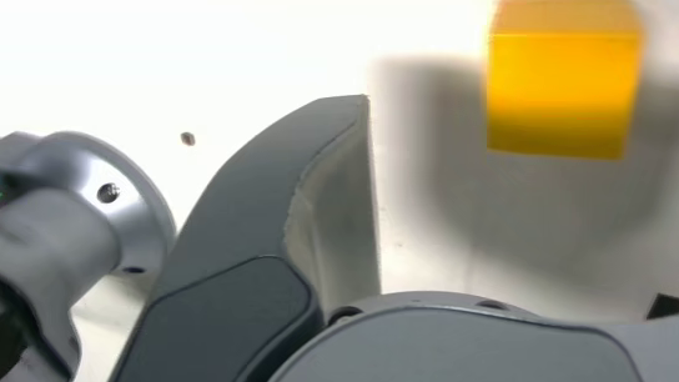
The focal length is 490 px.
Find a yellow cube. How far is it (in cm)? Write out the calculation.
Pixel: (564, 54)
Edge pixels: (488, 69), (638, 79)
Size in pixels = sqrt((638 - 488)^2 + (79 - 69)^2) = 150 px
Physical size: about 3.9 cm
Distance = focal length * physical size / size in pixels = 490 * 3.9 / 150 = 12.7 cm
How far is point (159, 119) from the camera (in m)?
0.253
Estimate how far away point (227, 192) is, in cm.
8.8
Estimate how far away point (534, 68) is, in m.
0.137
